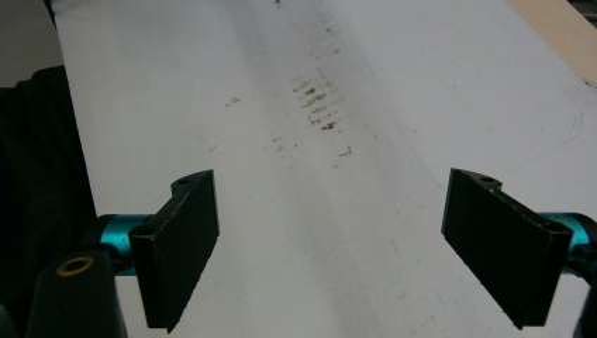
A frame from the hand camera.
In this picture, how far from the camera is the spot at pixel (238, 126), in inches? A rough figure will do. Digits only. 12
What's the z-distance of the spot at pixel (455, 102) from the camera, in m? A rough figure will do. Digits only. 0.32
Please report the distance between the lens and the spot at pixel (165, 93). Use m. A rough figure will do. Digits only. 0.33
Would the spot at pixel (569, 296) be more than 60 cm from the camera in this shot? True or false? False.
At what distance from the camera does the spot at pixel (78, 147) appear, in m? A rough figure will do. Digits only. 0.32
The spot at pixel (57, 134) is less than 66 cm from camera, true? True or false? True.
